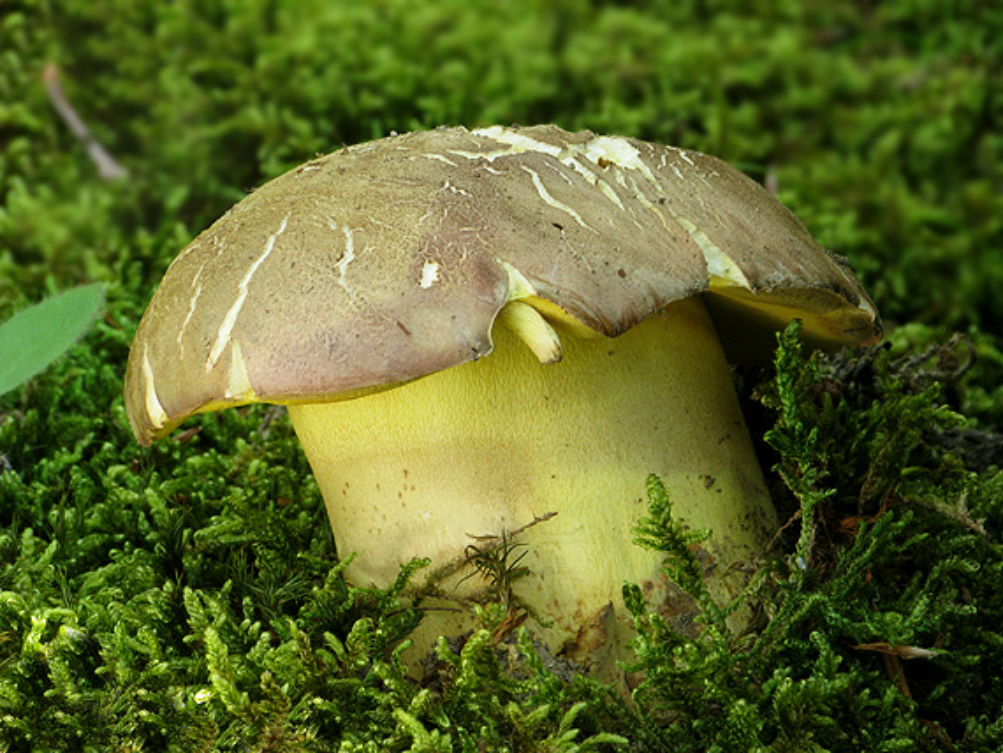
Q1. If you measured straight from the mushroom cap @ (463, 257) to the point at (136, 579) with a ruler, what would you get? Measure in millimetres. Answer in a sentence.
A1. Measured in 3D, the distance from the mushroom cap @ (463, 257) to the point at (136, 579) is 74 millimetres.

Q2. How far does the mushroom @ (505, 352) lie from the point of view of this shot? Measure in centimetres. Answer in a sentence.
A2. Looking through the camera, the mushroom @ (505, 352) is about 19.0 centimetres away.

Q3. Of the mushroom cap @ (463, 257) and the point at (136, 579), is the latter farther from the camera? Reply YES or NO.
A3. YES

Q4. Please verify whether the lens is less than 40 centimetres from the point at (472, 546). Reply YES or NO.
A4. YES

